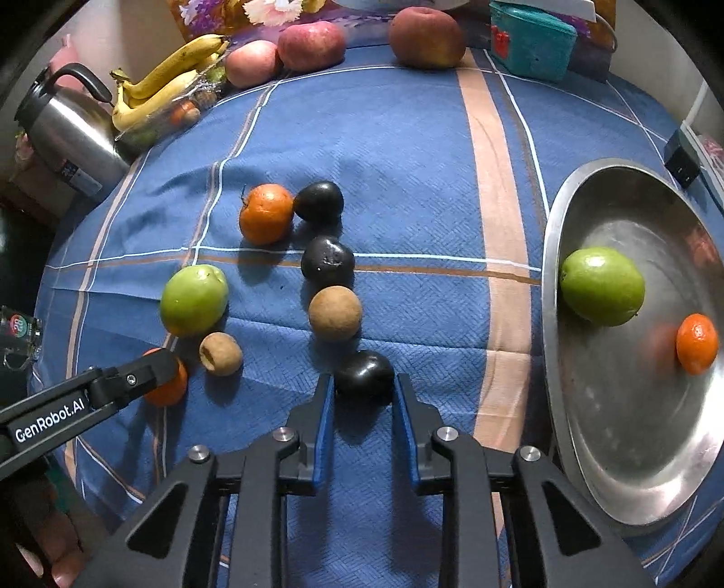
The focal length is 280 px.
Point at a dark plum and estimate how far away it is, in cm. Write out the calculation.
Pixel: (364, 373)
Endpoints: (334, 373), (394, 378)
Size in pixels = sqrt((394 - 334)^2 + (378 - 373)^2) = 60 px
Real size ≈ 2.7 cm
Distance from the camera = focal length * real size / size in pixels = 280 * 2.7 / 60 = 12.6 cm
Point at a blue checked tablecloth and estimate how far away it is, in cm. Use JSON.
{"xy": [407, 149], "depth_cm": 16.1}
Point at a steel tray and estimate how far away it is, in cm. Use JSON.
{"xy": [557, 362], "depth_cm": 8.9}
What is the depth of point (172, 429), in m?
0.148
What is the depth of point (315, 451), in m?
0.075
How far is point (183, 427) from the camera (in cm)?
14.7
